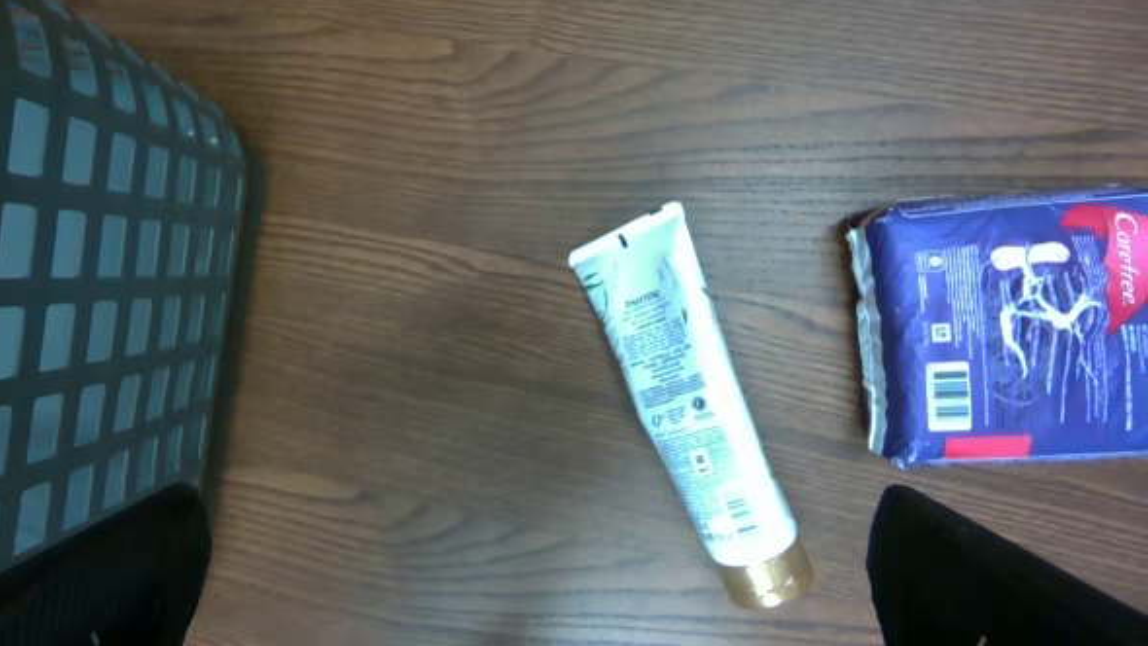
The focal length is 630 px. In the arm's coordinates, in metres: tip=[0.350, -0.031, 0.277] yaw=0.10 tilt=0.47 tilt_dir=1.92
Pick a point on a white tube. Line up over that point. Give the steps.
White tube: at (635, 267)
Where the gripper would land: (585, 353)
Offset right in the image ≈ 0.028 m
Offset up in the image ≈ 0.050 m
Image right, in the arm's axes = (cos(yaw), sin(yaw)) = (cos(0.10), sin(0.10)) = (0.995, 0.100)
Image up, in the arm's axes = (-sin(yaw), cos(yaw)) = (-0.100, 0.995)
Move = offset right · image right + offset up · image up = 0.028 · (0.995, 0.100) + 0.050 · (-0.100, 0.995) = (0.023, 0.053) m
Goal = tip + move = (0.350, -0.031) + (0.023, 0.053) = (0.373, 0.022) m
Distance to move = √(0.023² + 0.053²) = 0.058 m
Lined up before the move (within 0.02 m)? 0.058 ≥ 0.02, so no
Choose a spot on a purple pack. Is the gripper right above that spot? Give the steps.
Purple pack: at (1003, 279)
Where the gripper would land: (585, 353)
Offset right in the image ≈ 0.195 m
Offset up in the image ≈ 0.044 m
Image right, in the arm's axes = (cos(yaw), sin(yaw)) = (cos(0.10), sin(0.10)) = (0.995, 0.100)
Image up, in the arm's axes = (-sin(yaw), cos(yaw)) = (-0.100, 0.995)
Move = offset right · image right + offset up · image up = 0.195 · (0.995, 0.100) + 0.044 · (-0.100, 0.995) = (0.190, 0.063) m
Goal = tip + move = (0.350, -0.031) + (0.190, 0.063) = (0.540, 0.032) m
Distance to move = √(0.190² + 0.063²) = 0.200 m
Lined up (within 0.02 m)? 0.200 ≥ 0.02, so no
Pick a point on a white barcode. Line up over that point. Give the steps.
White barcode: at (946, 372)
Where the gripper would land: (585, 353)
Offset right in the image ≈ 0.174 m
Offset up in the image ≈ 0.000 m
Image right, in the arm's axes = (cos(yaw), sin(yaw)) = (cos(0.10), sin(0.10)) = (0.995, 0.100)
Image up, in the arm's axes = (-sin(yaw), cos(yaw)) = (-0.100, 0.995)
Move = offset right · image right + offset up · image up = 0.174 · (0.995, 0.100) + 0.000 · (-0.100, 0.995) = (0.173, 0.017) m
Goal = tip + move = (0.350, -0.031) + (0.173, 0.017) = (0.523, -0.014) m
Distance to move = √(0.173² + 0.017²) = 0.174 m
Lined up before the move (within 0.02 m)? 0.174 ≥ 0.02, so no
